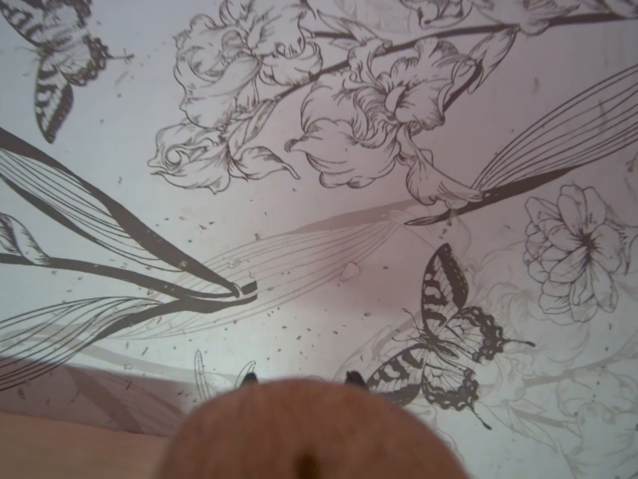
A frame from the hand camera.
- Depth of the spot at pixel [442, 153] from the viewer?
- ~147 mm
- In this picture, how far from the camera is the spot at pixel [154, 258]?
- ~145 mm
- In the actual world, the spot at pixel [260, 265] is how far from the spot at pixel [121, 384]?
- ~100 mm
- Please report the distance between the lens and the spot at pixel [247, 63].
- ~146 mm
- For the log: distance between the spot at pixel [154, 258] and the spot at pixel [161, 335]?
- ~40 mm
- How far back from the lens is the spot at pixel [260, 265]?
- ~145 mm
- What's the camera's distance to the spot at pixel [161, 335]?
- ~144 mm
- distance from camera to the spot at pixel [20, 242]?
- ~144 mm
